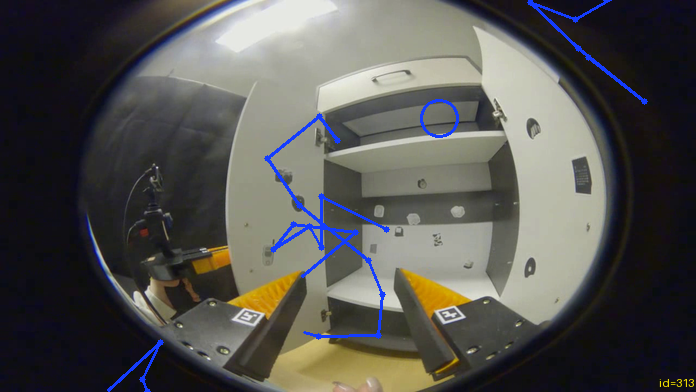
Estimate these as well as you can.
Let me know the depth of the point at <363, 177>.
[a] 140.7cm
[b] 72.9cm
b
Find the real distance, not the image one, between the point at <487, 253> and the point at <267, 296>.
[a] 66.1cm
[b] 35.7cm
a
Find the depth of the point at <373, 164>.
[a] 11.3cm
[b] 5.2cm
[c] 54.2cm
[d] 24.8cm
c
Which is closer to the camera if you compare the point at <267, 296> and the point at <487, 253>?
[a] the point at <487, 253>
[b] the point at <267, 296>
b
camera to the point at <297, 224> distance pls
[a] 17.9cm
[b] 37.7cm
b
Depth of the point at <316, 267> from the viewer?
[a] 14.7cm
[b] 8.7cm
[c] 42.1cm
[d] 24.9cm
c
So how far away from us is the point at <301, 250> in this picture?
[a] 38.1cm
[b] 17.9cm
a
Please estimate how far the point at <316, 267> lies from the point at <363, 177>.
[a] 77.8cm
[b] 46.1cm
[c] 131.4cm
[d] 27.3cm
b
